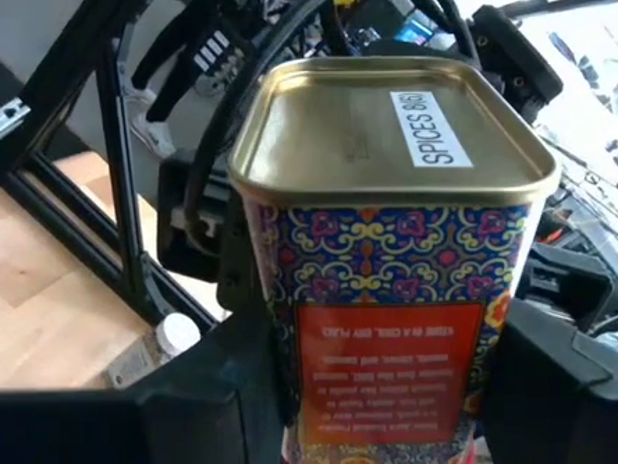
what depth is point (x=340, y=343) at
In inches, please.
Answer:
3.0
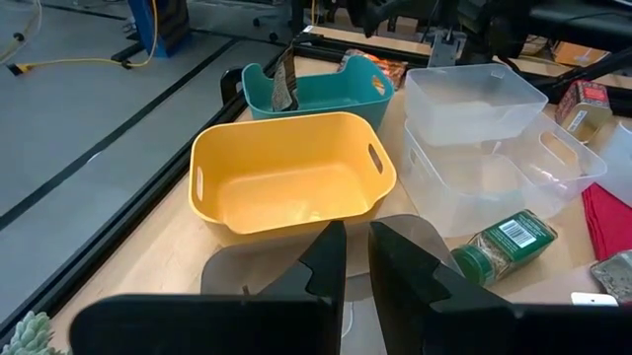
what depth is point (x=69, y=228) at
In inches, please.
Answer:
54.9
